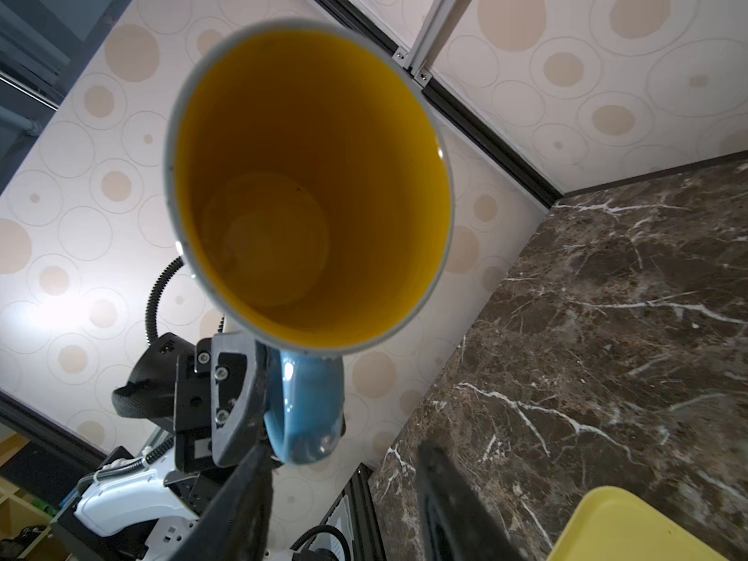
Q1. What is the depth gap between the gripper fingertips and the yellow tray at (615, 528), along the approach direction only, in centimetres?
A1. It's 9.4 cm.

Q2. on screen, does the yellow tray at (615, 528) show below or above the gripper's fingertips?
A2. The yellow tray at (615, 528) appears below the gripper's fingertips in the photo.

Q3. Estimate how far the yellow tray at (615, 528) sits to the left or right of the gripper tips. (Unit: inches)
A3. 9.8 in to the right.

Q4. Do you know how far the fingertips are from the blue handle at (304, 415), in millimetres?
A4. Distance is 16 mm.

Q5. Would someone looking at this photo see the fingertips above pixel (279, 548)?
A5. Yes.

